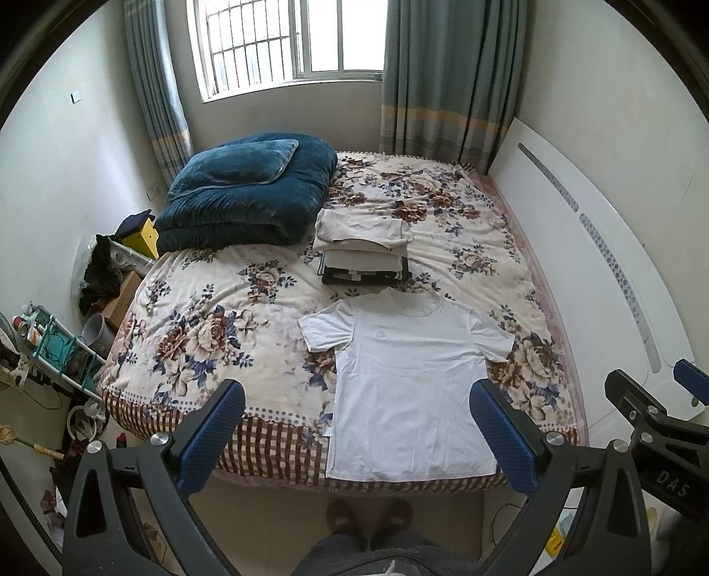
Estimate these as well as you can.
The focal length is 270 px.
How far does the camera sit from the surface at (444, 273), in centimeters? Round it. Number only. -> 100
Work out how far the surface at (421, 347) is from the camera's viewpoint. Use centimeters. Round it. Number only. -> 82
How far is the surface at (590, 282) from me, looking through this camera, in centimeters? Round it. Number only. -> 77
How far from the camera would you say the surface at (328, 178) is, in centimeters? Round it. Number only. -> 126
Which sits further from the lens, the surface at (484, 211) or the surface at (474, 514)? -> surface at (484, 211)
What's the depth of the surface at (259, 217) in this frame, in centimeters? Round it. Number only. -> 97
